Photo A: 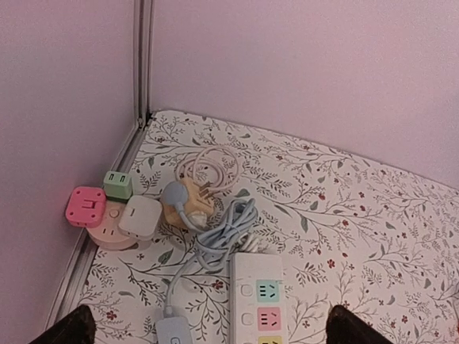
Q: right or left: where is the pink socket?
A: left
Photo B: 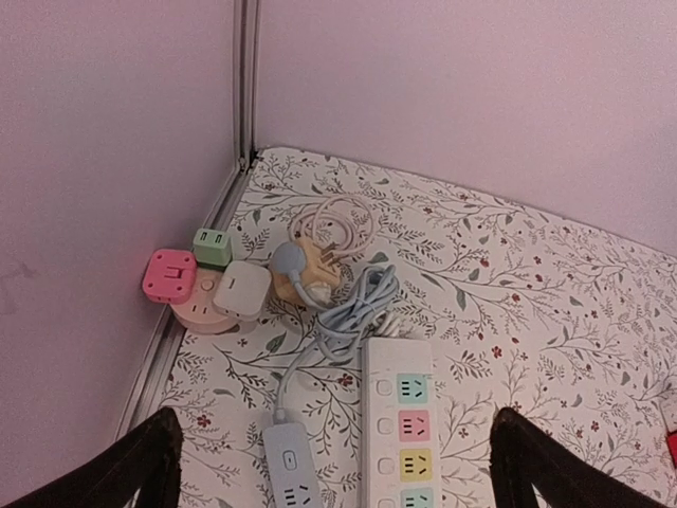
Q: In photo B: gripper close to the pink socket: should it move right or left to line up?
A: left
